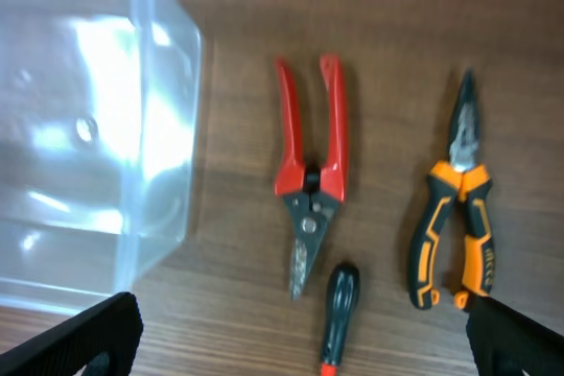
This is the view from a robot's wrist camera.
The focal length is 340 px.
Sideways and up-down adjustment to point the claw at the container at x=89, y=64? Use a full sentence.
Relative to where the gripper currently aims, the container lies 163 millimetres left and 50 millimetres up.

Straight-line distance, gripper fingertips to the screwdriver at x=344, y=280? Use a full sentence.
The distance separating the screwdriver at x=344, y=280 from the fingertips is 145 millimetres.

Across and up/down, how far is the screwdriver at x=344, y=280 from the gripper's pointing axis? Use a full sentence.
To line the gripper up with the screwdriver at x=344, y=280 in its own frame, it should move 26 millimetres right and 85 millimetres down.

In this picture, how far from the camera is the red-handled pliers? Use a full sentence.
The camera is separated from the red-handled pliers by 237 millimetres.

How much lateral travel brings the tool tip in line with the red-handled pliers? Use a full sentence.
With respect to the gripper tips, the lateral displacement of the red-handled pliers is 4 millimetres right.

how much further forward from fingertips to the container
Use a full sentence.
Only counting the approach direction, the container is forward of the fingertip plane by 194 millimetres.

